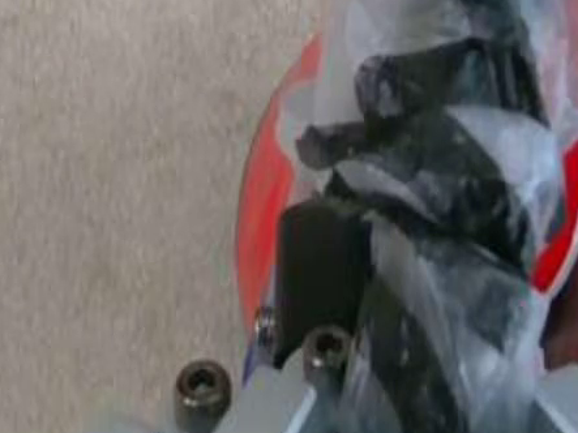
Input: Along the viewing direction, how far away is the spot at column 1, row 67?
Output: about 0.379 metres
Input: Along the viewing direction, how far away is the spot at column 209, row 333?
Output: about 0.391 metres
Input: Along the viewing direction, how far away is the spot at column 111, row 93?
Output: about 0.394 metres
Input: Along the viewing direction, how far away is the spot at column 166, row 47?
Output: about 0.406 metres
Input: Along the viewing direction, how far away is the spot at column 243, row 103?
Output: about 0.415 metres
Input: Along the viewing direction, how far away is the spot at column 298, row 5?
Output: about 0.434 metres
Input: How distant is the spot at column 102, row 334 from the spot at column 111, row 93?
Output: about 0.110 metres
